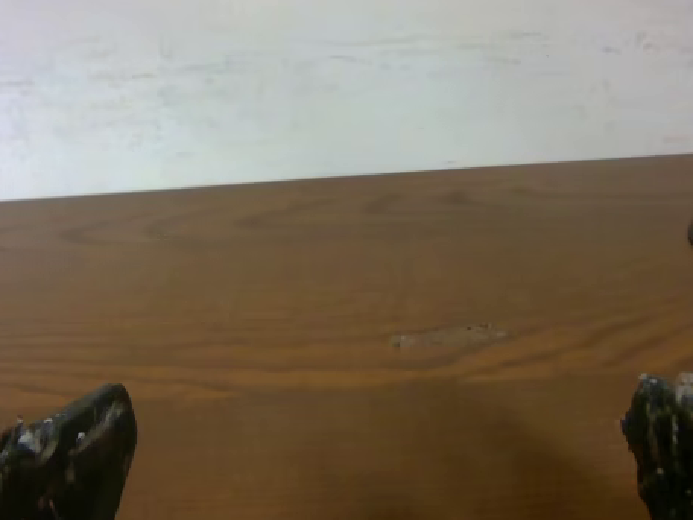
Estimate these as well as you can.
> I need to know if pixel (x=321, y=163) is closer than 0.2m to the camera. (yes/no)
no
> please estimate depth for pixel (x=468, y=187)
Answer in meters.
The camera is 0.556m from pixel (x=468, y=187).
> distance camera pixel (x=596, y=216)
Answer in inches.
The depth is 18.8in.
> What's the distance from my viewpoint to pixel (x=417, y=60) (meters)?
Looks like 0.539m.
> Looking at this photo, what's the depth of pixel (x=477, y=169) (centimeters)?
Looks like 59.9cm.
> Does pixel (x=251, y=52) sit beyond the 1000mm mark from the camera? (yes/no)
no
